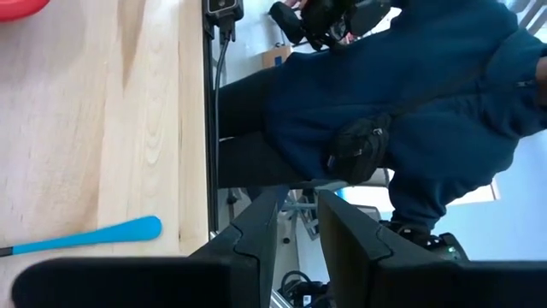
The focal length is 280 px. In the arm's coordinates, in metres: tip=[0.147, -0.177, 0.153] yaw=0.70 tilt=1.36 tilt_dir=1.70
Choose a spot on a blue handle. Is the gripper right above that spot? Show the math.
Blue handle: at (141, 229)
Where the gripper would land: (27, 250)
Error right in the picture ~ 0.074 m
Error up in the picture ~ 0.038 m
Picture right, in the arm's axes = (cos(yaw), sin(yaw)) = (cos(0.70), sin(0.70)) = (0.765, 0.644)
Picture up, in the arm's axes = (-sin(yaw), cos(yaw)) = (-0.644, 0.765)
Move = error right * picture right + error up * picture up = 0.074 * (0.765, 0.644) + 0.038 * (-0.644, 0.765) = (0.032, 0.077) m
Goal = tip + move = (0.147, -0.177) + (0.032, 0.077) = (0.179, -0.100) m
Distance to move = sqrt(0.032**2 + 0.077**2) = 0.083 m
Lined up (within 0.02 m)? 0.083 >= 0.02, so no
